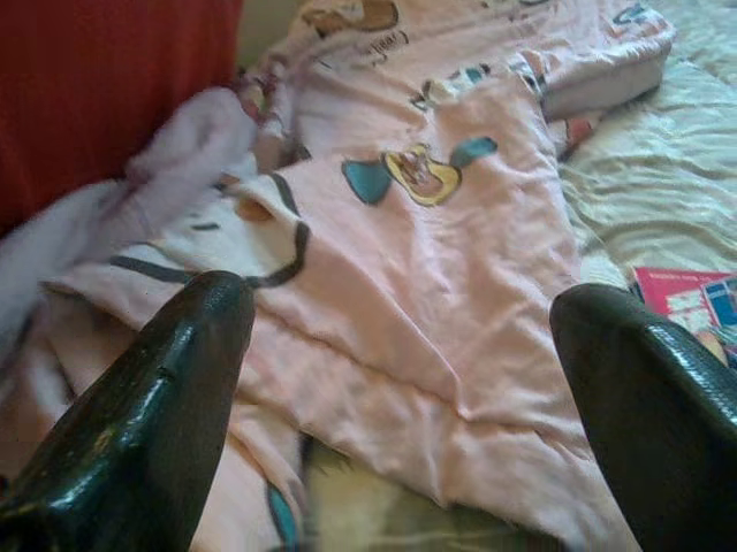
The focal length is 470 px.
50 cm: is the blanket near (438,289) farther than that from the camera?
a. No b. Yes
a. No
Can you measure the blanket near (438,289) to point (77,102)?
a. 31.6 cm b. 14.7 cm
a. 31.6 cm
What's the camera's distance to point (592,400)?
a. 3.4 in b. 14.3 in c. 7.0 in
a. 3.4 in
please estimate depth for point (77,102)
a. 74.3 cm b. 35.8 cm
b. 35.8 cm
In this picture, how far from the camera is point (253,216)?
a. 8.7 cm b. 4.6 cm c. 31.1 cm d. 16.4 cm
c. 31.1 cm
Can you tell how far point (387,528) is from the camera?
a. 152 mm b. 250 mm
b. 250 mm
